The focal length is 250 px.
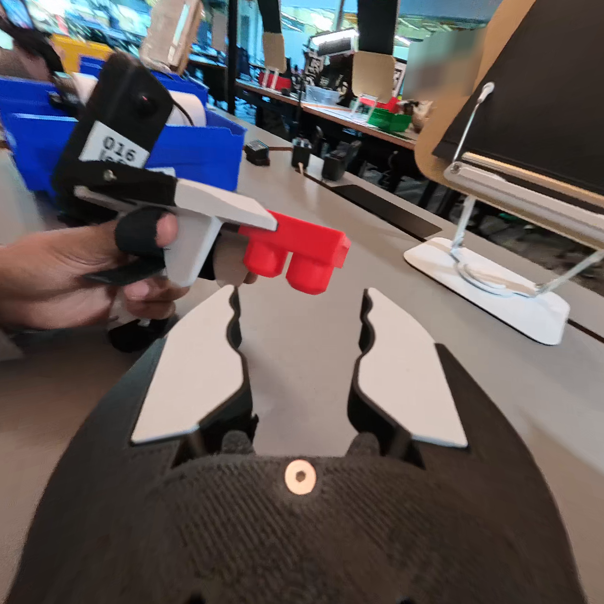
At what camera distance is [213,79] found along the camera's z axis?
11.475 feet

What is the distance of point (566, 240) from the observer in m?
2.838

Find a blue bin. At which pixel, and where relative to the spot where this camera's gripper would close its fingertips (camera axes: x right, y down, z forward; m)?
(183, 147), offset (-0.172, -0.218, 0.223)

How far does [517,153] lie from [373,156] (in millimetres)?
1824

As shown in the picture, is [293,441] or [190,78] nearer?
[293,441]

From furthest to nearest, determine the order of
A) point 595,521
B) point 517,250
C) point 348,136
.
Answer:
point 517,250 > point 348,136 > point 595,521

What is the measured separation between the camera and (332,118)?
5.993 ft

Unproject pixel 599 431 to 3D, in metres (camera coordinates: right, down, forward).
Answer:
(0.276, 0.120, 0.235)

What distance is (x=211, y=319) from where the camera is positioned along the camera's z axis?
100 millimetres

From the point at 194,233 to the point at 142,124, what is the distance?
0.412ft

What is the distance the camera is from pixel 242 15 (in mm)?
4883

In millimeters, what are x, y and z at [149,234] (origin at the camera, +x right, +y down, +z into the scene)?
(-86, -38, 143)

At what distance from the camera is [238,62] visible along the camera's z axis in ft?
14.167

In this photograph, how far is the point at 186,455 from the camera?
6.1cm

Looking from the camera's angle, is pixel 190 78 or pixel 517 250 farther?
pixel 517 250

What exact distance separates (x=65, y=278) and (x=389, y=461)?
198 mm

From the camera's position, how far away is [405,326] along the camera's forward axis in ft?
0.326

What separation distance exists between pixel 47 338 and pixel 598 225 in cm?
48.0
